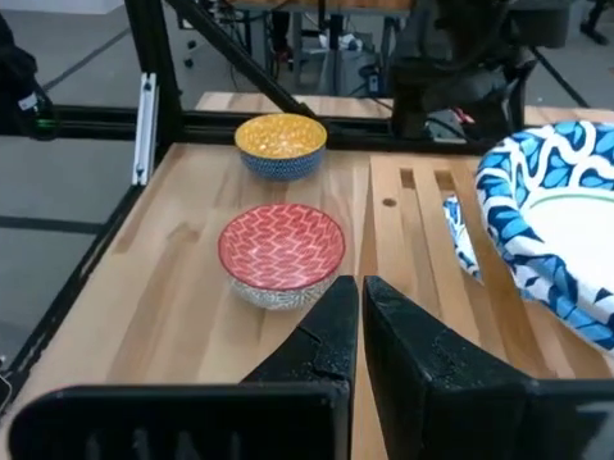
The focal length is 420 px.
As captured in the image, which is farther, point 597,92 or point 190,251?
point 597,92

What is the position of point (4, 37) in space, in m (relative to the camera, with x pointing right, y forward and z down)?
(-0.431, 0.611, -0.274)

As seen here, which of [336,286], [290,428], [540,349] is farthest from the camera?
[540,349]

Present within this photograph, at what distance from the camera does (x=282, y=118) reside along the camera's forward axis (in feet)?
1.98

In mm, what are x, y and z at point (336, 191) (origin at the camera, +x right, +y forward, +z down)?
(40, 558, -51)

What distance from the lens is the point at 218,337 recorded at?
0.39 meters

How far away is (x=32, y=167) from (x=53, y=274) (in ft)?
2.82

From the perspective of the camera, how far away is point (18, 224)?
180.8 cm

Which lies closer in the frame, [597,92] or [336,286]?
[336,286]

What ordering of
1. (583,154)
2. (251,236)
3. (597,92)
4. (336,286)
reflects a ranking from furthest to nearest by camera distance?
(597,92)
(251,236)
(583,154)
(336,286)

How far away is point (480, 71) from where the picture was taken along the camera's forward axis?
0.37 metres

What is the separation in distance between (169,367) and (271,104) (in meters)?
0.52

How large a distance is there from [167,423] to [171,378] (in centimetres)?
35.3

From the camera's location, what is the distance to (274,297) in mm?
362

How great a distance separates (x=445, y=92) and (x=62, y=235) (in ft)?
5.89

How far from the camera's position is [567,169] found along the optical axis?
241mm

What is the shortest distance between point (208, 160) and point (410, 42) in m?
0.32

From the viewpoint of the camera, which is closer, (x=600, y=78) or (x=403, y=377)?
(x=403, y=377)

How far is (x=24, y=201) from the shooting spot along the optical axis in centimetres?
193.4

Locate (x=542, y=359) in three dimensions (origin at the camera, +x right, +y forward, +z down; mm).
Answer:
(104, 179, 57)

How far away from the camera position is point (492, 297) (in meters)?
0.21

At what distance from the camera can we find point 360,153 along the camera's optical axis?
62.9 cm

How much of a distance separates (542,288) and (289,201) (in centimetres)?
40.7
